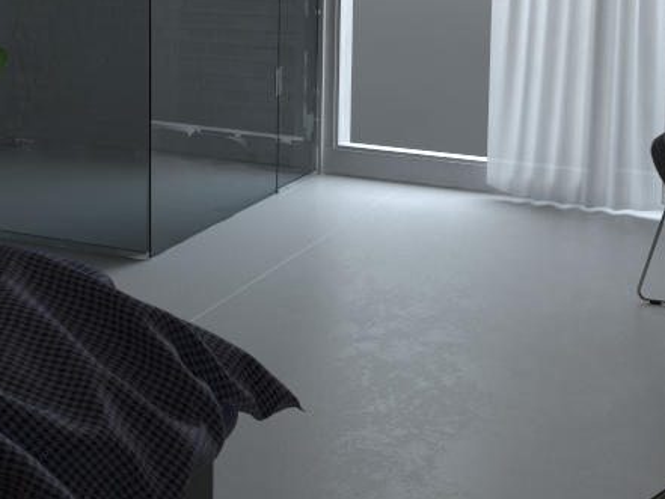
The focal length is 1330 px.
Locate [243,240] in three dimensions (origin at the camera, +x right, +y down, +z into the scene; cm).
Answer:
(-27, -3, 411)

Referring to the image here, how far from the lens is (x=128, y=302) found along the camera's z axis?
1718 mm

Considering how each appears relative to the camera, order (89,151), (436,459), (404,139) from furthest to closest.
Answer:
(404,139) > (89,151) > (436,459)

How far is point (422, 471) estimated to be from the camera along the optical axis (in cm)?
265

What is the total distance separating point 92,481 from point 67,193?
250cm

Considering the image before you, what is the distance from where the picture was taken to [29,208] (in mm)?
4035

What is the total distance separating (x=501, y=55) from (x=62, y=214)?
1.57 metres

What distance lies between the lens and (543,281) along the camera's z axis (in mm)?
3773

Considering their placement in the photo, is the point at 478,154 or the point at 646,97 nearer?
the point at 646,97

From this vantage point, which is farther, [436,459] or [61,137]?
[61,137]

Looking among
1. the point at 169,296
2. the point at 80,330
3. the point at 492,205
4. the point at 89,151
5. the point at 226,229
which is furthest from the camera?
the point at 492,205

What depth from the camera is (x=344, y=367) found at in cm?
315

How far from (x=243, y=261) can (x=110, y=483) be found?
2.34 m

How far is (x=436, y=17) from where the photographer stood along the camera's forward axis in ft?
15.3

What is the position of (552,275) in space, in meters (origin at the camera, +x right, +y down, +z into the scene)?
(0.63, 0.07, 3.83)

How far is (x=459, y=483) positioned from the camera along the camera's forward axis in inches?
103

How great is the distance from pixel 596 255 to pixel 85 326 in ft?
8.34

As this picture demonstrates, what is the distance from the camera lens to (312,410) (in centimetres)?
291

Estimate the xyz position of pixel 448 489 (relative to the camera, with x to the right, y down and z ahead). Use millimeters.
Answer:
(218, 442, 2584)

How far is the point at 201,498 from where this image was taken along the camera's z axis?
81.3 inches

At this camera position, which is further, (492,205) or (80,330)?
(492,205)

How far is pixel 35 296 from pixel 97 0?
2193 millimetres

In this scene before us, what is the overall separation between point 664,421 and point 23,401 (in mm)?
1702
